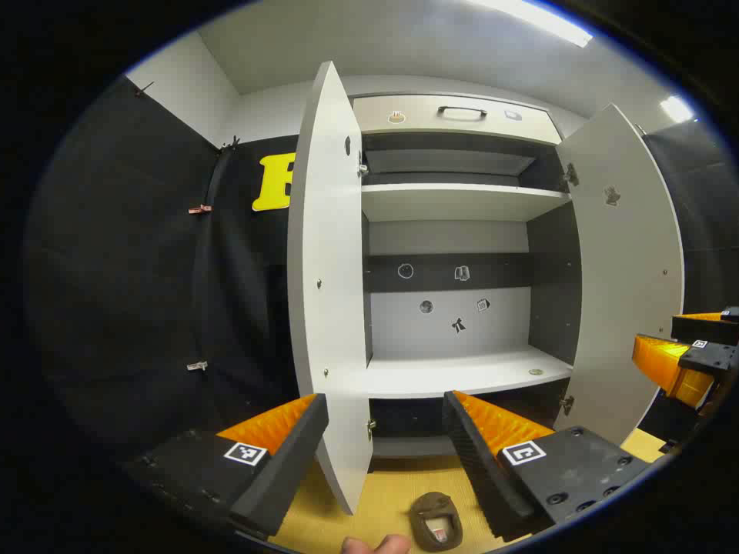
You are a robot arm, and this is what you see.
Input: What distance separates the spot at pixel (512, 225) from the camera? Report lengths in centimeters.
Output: 67cm.
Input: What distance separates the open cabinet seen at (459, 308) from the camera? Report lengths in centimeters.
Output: 68cm.
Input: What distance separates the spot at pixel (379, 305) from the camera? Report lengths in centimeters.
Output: 71cm.
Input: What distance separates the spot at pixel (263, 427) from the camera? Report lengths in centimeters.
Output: 9cm.
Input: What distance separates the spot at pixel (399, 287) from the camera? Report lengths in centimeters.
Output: 70cm.
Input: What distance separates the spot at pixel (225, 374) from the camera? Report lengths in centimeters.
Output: 83cm.
